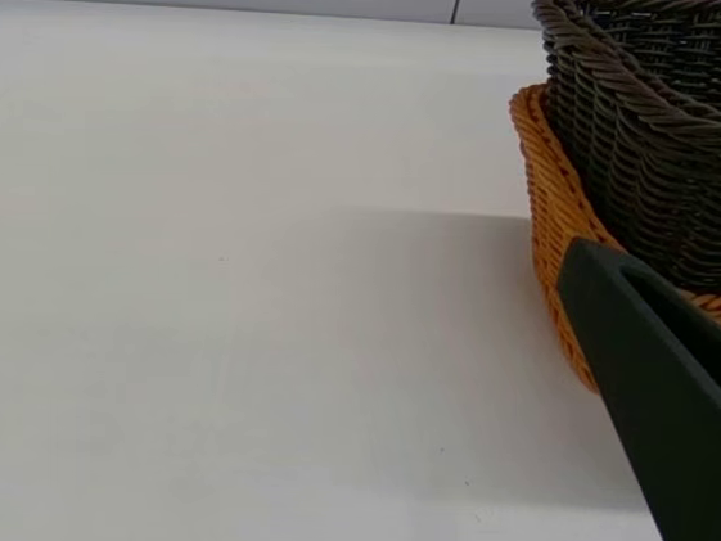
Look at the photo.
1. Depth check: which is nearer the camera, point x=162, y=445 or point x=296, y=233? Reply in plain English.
Of point x=162, y=445 and point x=296, y=233, the one in front from the camera's view is point x=162, y=445.
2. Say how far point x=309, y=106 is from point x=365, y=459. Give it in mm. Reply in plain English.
As the crow flies, point x=309, y=106 to point x=365, y=459 is 319 mm.
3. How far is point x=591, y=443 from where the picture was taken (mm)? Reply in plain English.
Point x=591, y=443 appears at a camera distance of 403 mm.
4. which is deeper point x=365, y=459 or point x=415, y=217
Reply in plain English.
Looking at point x=365, y=459 and point x=415, y=217, the one further back is point x=415, y=217.
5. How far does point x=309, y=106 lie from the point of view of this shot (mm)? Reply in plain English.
The range from the camera to point x=309, y=106 is 611 mm.
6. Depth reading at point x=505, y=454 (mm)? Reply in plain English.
The depth at point x=505, y=454 is 387 mm.
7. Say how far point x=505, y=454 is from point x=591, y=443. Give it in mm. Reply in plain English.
Measured in 3D, the distance from point x=505, y=454 to point x=591, y=443 is 43 mm.
